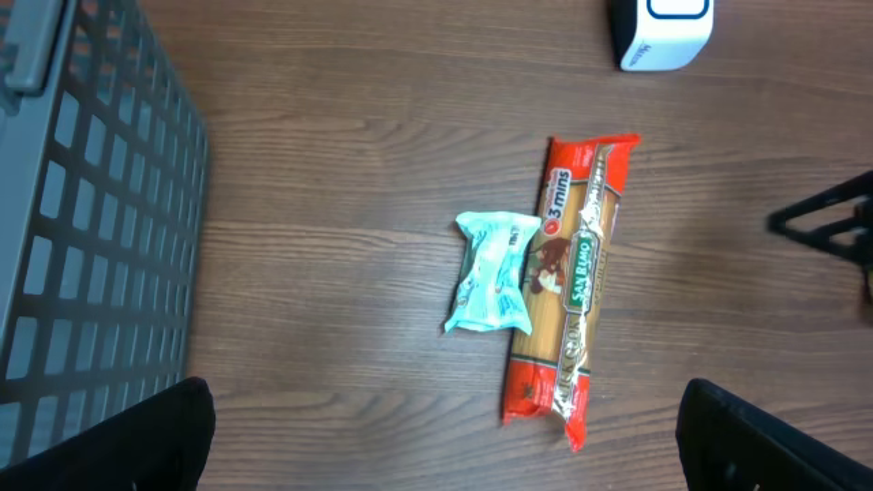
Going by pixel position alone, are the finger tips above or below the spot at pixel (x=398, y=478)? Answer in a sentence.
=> In the camera image, the finger tips are above the spot at pixel (x=398, y=478).
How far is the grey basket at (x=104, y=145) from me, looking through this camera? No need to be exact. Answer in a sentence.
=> The z-distance from the camera to the grey basket at (x=104, y=145) is 254 millimetres.
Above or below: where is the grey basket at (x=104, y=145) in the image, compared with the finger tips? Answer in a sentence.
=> In the image, the grey basket at (x=104, y=145) is above the finger tips.
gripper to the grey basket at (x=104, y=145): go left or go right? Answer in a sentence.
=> The lateral correction needed for the grey basket at (x=104, y=145) is to the left.
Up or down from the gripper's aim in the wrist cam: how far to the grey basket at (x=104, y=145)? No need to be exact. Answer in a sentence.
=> In the tool frame, the up-or-down offset from the tool line to the grey basket at (x=104, y=145) is 13 millimetres up.
